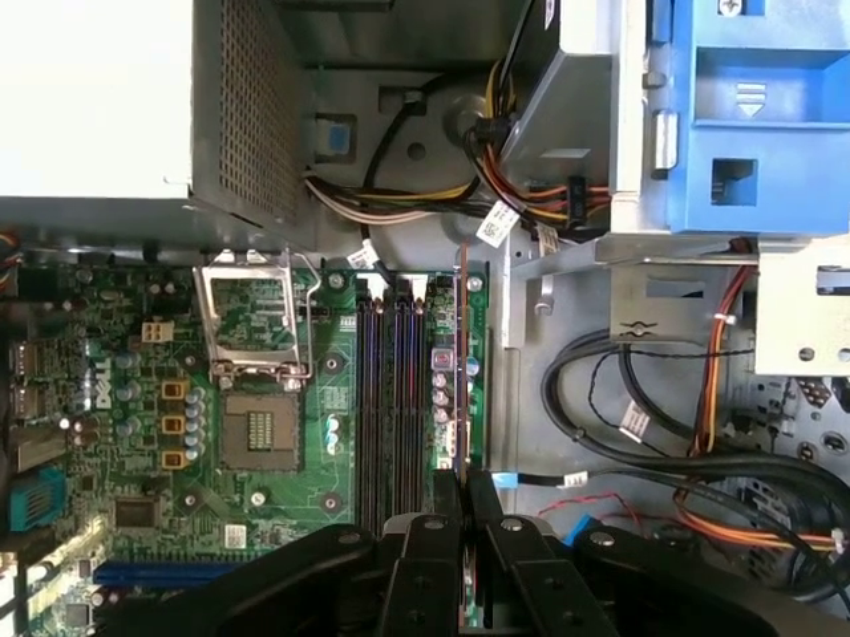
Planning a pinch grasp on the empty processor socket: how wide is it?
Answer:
Approx. 4.0 centimeters
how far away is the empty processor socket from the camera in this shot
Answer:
Approx. 27.8 centimeters
